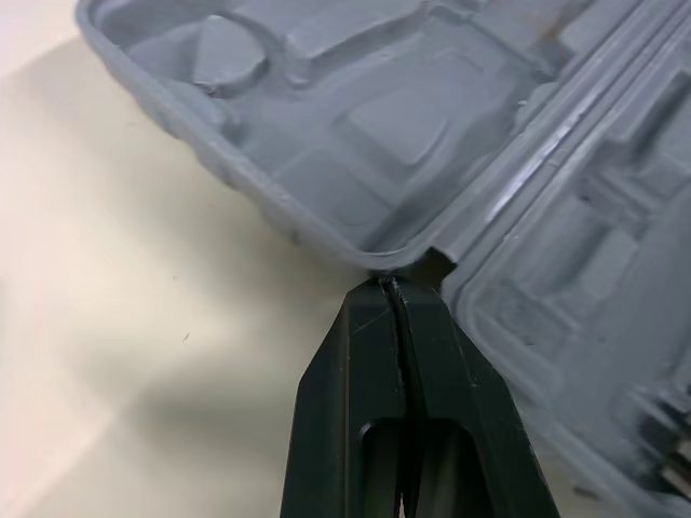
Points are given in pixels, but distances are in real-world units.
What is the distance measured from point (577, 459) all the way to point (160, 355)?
95 mm

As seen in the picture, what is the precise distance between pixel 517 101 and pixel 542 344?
74 millimetres

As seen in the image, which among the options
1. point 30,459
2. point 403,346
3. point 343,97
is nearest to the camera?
point 403,346

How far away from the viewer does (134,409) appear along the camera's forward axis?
9.5cm

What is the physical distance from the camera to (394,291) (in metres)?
0.082

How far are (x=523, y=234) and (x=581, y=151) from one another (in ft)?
0.115

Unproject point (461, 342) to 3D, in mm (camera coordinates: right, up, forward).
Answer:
(19, -13, 67)

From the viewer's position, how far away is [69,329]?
3.94 inches

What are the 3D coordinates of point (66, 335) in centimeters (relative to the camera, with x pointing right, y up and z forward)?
(-6.6, -1.8, 9.9)

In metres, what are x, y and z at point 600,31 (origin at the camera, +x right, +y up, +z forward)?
(0.084, 0.074, 0.137)

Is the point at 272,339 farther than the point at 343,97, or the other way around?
the point at 343,97

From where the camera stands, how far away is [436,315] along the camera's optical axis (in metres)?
0.072

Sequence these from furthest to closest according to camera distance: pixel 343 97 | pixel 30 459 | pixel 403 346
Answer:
pixel 343 97 → pixel 30 459 → pixel 403 346

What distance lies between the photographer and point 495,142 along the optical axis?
121mm

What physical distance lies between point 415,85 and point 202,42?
0.064 metres

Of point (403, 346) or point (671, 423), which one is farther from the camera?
point (671, 423)

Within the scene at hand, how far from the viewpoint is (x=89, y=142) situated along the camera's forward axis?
4.60 inches

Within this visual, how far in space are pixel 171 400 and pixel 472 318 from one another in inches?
2.81

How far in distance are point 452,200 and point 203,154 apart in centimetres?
6.6

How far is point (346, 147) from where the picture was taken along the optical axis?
0.117 meters

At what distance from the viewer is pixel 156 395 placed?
97mm

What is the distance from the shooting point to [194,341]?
103 mm

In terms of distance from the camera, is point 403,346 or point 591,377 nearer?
point 403,346
